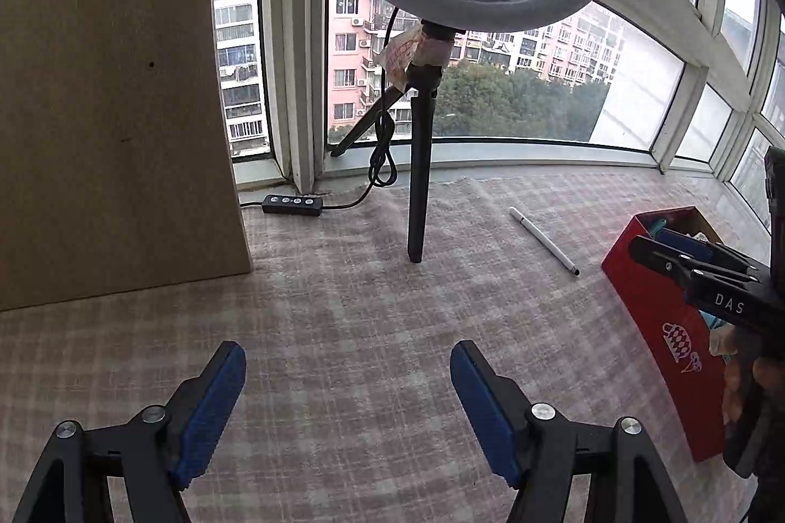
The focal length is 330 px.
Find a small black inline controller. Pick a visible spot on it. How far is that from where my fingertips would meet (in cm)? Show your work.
Where the fingertips would meet: pixel (348, 342), depth ≈ 13.1 cm
Small black inline controller: pixel (293, 203), depth ≈ 36.6 cm
Forward = object depth − fingertip depth = 36.6 − 13.1 = 23.5 cm
Right of the fingertips ≈ -6.2 cm
Down from the fingertips ≈ -9.3 cm
Distance = √(forward² + right² + down²) = √(23.5² + (-6.2)² + (-9.3)²) = 26.0 cm
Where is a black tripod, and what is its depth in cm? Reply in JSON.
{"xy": [419, 191], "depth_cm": 30.4}
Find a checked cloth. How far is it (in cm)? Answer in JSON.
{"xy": [354, 349], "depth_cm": 26.8}
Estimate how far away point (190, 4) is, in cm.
16.7
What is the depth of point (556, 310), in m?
0.295
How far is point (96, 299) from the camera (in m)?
0.282
